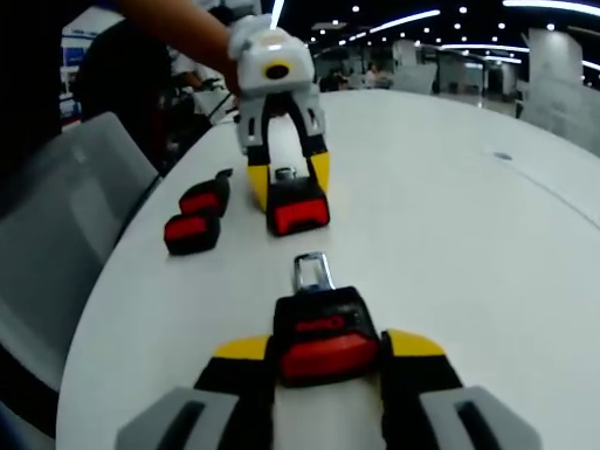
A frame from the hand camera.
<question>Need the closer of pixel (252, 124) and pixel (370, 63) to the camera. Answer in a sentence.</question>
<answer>Pixel (252, 124) is in front.</answer>
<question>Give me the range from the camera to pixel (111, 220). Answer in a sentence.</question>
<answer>It's 298 mm away.</answer>
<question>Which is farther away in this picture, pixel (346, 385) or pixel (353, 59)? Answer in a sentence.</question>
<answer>It's pixel (353, 59).</answer>
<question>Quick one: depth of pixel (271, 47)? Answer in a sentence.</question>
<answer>It's 182 mm away.</answer>
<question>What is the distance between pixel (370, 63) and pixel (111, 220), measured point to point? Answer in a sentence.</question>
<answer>I get 6358 mm.</answer>
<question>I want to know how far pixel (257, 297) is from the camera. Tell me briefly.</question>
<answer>Somewhere near 165 mm.</answer>
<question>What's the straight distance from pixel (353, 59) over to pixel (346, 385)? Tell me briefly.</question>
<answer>Approximately 6454 mm.</answer>
